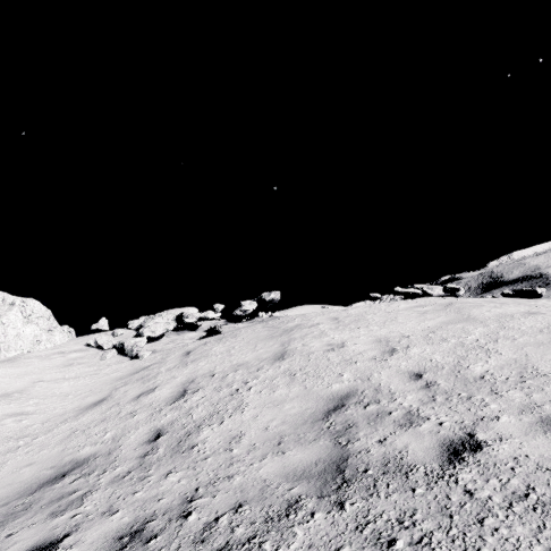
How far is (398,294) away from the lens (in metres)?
13.1

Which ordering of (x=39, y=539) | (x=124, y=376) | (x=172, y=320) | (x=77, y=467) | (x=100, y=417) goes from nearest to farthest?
(x=39, y=539) < (x=77, y=467) < (x=100, y=417) < (x=124, y=376) < (x=172, y=320)

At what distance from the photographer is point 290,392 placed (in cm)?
592

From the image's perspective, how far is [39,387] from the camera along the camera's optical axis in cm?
882

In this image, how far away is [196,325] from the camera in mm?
14251

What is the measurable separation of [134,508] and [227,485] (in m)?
1.01

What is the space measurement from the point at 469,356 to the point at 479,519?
4026 millimetres

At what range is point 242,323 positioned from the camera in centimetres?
1426

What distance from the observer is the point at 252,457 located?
4.21 m

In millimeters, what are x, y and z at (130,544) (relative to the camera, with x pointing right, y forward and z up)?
(-1273, 2968, -2375)

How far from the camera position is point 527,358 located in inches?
221

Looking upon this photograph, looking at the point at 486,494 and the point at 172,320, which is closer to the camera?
the point at 486,494

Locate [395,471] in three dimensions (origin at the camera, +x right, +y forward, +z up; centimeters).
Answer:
(105, 330, -177)

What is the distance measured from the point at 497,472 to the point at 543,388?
2.06 meters

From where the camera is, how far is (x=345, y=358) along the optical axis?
6924 mm

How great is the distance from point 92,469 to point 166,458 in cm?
113

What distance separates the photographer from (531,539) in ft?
7.40

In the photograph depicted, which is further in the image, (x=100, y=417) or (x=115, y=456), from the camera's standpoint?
(x=100, y=417)

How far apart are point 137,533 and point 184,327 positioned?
11.3 meters

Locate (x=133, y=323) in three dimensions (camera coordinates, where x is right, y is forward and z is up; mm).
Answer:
(-5900, 14334, -2062)

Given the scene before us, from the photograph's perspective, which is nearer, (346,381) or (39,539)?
(39,539)

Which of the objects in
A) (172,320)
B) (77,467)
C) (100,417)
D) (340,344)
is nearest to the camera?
(77,467)

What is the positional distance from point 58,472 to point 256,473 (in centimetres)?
327
